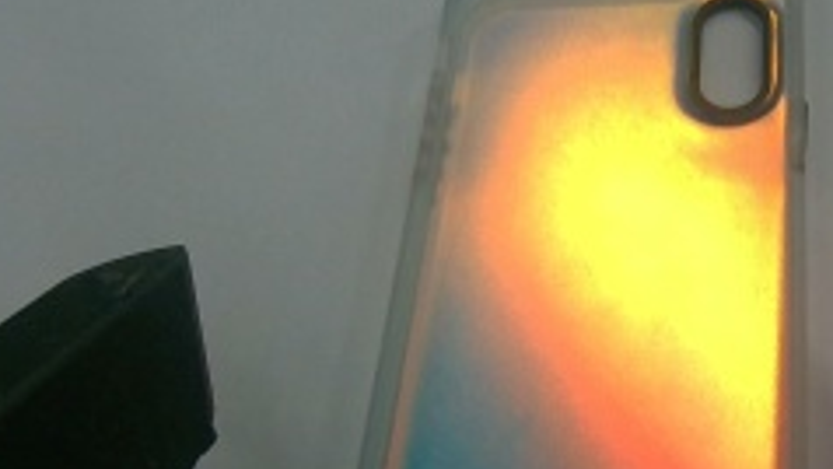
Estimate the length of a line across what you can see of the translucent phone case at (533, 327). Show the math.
True size ~ 7.8 cm
Opposite edges: (386, 327), (803, 327)
Size in the image = 803 - 386 = 417 px
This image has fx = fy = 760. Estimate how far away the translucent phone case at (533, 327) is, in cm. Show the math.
Distance = focal length * true size / size in the image = 760 * 7.8 / 417 = 14.2 cm
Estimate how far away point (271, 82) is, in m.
0.18
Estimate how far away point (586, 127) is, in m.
0.16
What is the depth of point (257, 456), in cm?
14.4
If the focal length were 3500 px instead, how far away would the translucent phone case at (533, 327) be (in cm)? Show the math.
Distance = focal length * true size / size in the image = 3500 * 7.8 / 417 = 65.5 cm
